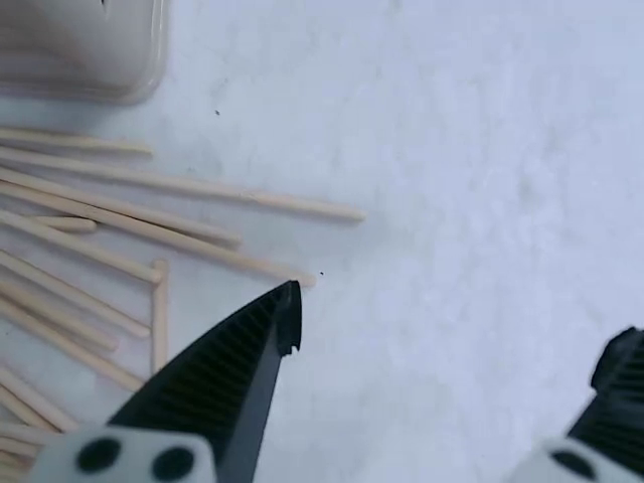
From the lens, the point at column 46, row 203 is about 8 inches away.
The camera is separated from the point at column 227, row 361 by 4 inches.
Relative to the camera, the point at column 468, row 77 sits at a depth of 7 inches.
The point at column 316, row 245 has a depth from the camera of 8 inches.
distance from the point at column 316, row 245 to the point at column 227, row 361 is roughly 4 inches
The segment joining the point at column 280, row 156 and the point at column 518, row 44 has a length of 4 inches.
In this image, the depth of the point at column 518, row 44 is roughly 7 inches.
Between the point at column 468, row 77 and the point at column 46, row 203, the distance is 7 inches.
